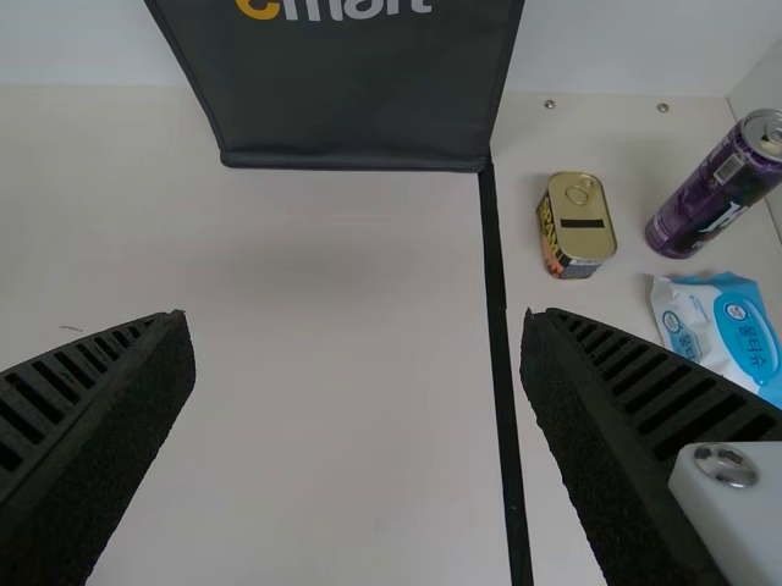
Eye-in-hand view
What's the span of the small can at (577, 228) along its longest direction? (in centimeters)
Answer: 10.8 cm
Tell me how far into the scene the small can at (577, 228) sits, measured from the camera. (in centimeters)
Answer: 45.8 cm
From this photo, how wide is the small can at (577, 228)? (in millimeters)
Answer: 63 mm
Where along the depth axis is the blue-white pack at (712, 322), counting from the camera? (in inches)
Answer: 16.2 in
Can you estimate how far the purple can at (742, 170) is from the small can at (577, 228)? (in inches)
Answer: 5.3 in
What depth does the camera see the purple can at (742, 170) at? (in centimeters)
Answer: 38.0 cm
